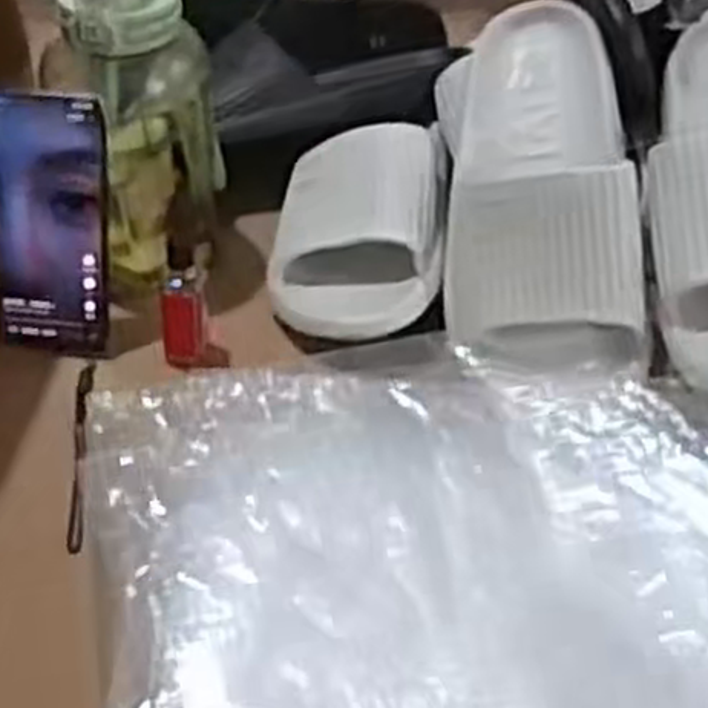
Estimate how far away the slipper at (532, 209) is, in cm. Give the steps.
Edge pixels: (545, 0), (545, 370)
True size parallel to the image plane ~ 23.1 cm
Size in the image = 370 - 0 = 370 px
Focal length ~ 1200 px
Depth = focal length * true size / size in the image = 1200 * 23.1 / 370 = 74.9 cm
